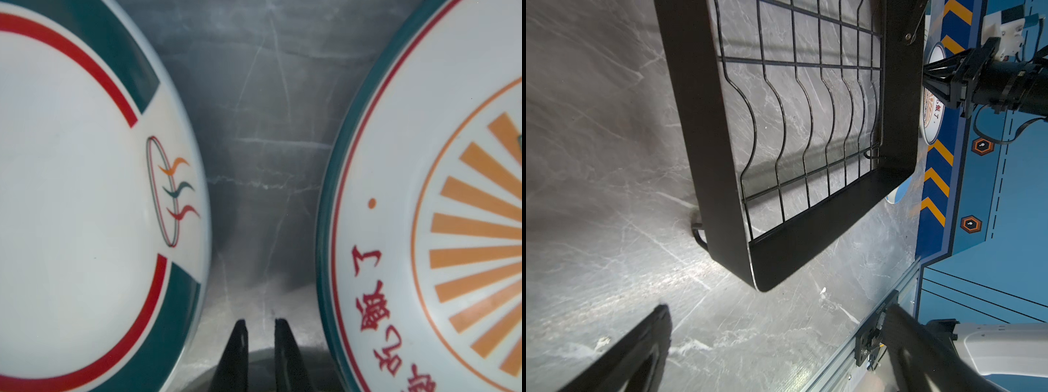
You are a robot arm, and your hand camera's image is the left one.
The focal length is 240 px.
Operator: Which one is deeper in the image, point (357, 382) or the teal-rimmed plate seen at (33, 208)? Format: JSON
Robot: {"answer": "teal-rimmed plate seen at (33, 208)"}
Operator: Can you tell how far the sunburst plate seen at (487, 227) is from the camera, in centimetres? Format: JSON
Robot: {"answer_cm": 9.4}
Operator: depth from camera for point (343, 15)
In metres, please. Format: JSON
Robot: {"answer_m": 0.095}
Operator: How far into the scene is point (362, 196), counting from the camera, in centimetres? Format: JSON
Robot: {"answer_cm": 8.8}
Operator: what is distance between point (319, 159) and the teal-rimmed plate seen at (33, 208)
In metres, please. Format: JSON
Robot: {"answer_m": 0.129}
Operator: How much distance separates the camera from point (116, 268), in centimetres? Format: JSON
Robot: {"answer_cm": 11.1}
